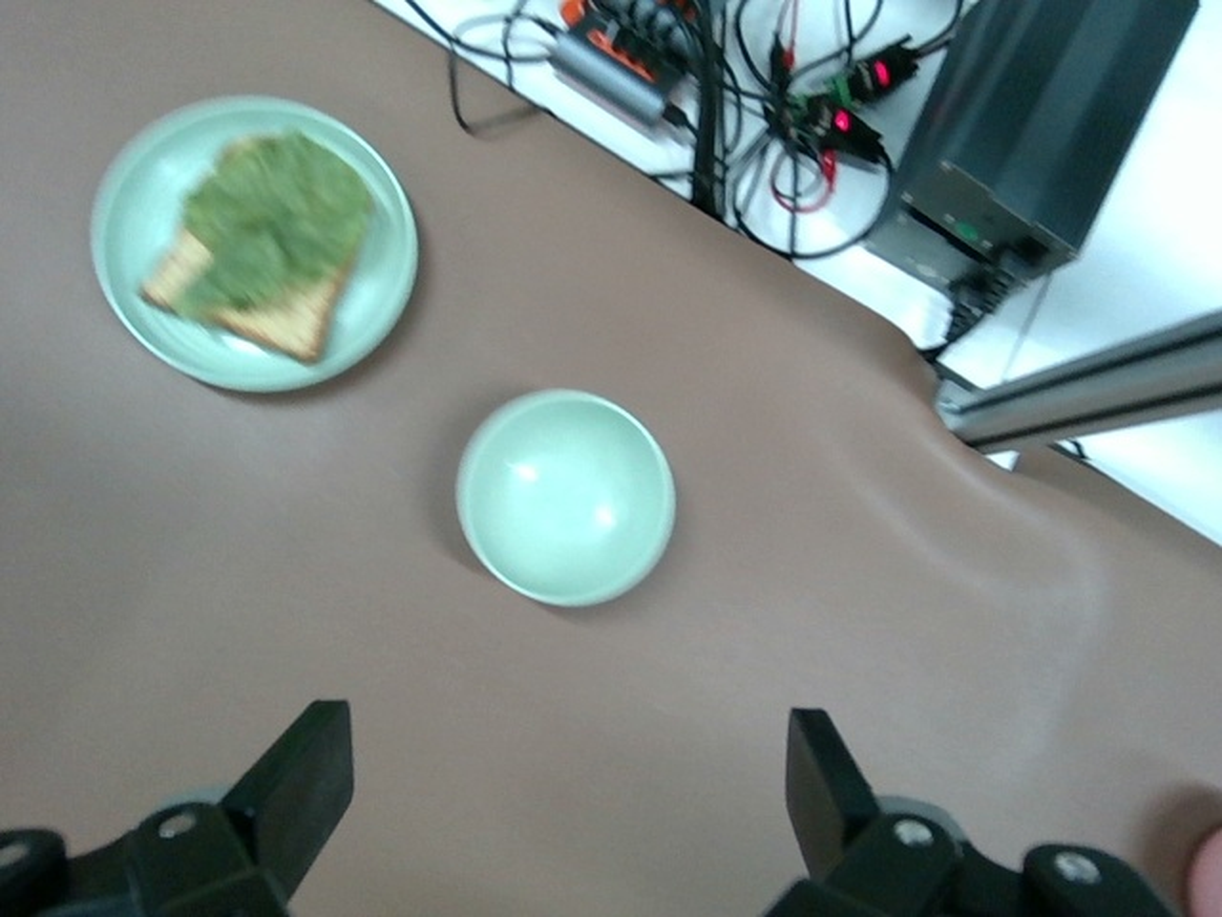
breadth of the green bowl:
14.0 centimeters.
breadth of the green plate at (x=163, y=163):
20.1 centimeters.
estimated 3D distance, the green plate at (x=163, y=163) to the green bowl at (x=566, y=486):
34.6 centimeters.
